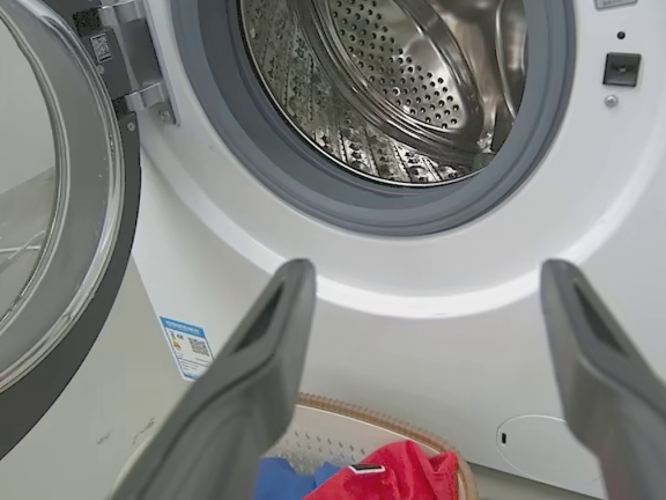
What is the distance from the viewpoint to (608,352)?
0.269 feet

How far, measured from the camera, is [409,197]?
1.695 ft

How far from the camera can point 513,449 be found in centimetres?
59.1

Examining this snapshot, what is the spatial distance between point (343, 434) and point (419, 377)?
9.6cm

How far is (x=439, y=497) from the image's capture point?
505 mm

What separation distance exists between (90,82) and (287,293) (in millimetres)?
445

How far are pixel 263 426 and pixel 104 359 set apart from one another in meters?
0.92

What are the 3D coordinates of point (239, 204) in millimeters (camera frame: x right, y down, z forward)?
(-93, -47, 598)

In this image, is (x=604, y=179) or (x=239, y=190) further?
(x=239, y=190)

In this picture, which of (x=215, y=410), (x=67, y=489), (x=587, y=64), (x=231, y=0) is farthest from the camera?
(x=67, y=489)

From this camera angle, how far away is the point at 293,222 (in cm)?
57.6

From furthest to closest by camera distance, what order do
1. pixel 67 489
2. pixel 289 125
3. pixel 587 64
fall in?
1. pixel 67 489
2. pixel 289 125
3. pixel 587 64

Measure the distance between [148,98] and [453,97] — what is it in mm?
439

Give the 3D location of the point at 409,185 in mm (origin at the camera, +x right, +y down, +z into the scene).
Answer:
(69, -59, 515)

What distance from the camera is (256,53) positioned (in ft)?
1.94

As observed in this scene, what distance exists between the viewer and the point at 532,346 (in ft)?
1.64

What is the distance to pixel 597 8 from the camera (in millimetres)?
347

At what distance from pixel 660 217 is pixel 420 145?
493mm

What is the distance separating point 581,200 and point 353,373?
1.071 ft

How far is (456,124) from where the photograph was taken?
0.83 metres

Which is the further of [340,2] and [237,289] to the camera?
[340,2]

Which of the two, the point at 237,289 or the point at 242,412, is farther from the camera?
the point at 237,289

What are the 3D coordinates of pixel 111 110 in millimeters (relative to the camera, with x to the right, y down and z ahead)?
(-184, -118, 508)
